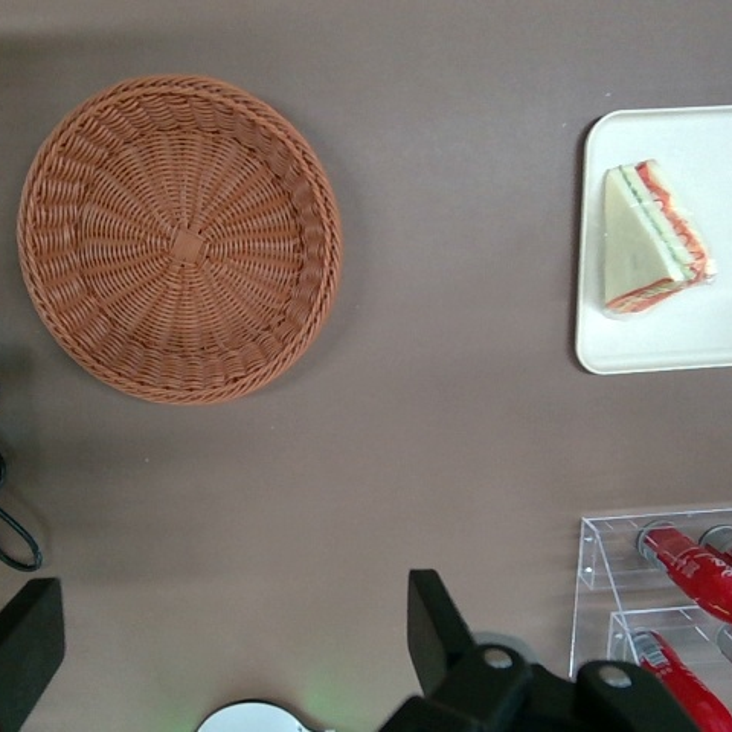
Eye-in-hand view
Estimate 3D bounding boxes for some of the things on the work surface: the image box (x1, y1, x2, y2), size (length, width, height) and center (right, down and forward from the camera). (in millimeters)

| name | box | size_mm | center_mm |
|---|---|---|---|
| round wicker basket | [17, 76, 342, 404] | [285, 281, 54] | [-170, -112, 554] |

